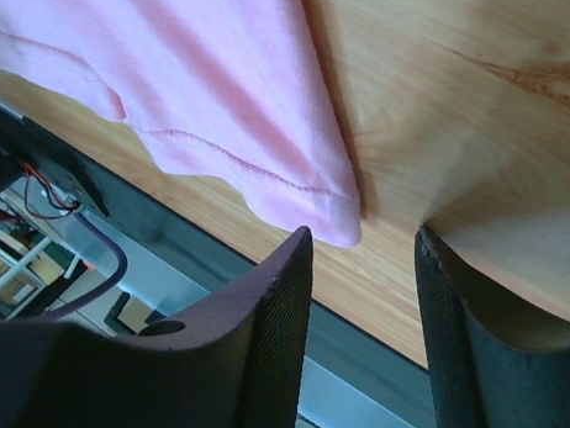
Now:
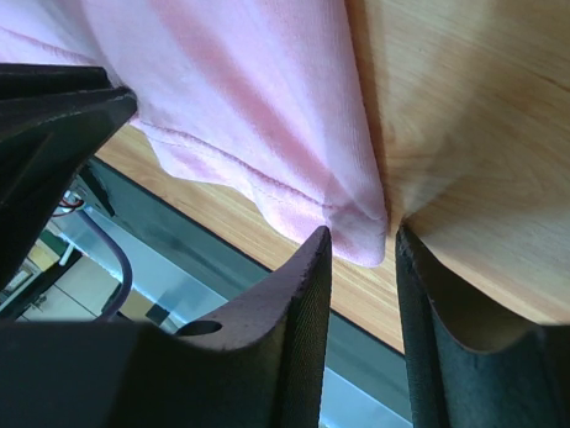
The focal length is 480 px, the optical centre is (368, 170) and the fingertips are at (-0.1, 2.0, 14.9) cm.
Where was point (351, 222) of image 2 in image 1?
[326, 202]
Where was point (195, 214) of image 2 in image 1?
[184, 210]
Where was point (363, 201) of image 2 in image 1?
[335, 180]
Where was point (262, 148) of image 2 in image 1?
[239, 134]
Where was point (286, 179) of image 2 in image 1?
[264, 163]
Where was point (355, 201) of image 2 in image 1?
[328, 181]
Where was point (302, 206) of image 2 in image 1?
[280, 190]
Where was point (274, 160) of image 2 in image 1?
[251, 145]
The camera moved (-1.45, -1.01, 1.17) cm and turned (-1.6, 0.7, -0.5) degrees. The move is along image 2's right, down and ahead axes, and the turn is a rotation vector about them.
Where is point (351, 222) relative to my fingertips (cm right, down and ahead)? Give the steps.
In image 1: (326, 202)
Lens distortion: small
With the camera's turn undone = (326, 202) rotated by (1.6, -0.7, 0.5) degrees = (320, 188)
Parallax in y = 188 − 222 = -34 px
Pixels from centre = 188 − 170 = 18 px
Depth = (focal length × move down − pixels from centre × move ahead) ÷ parallax = (480 × (-1.01) − 18 × 1.17) ÷ (-34) = (-484.8 − 21.06) ÷ (-34) = -505.86 ÷ (-34) = 14.9 cm
Right of the camera = (x − centre x) × depth ÷ focal length = (351 − 368) × 14.9 ÷ 480 = -0.5 cm
Down from the camera = (y − centre y) × depth ÷ focal length = (222 − 170) × 14.9 ÷ 480 = 1.6 cm
Offset = (right, down, depth) − fingertips = (-0.5, 1.6, 14.9) − (-0.1, 2.0, 14.9) = (-0.4, -0.4, 0.0) cm
If I closed now, would that point be between the fingertips? yes
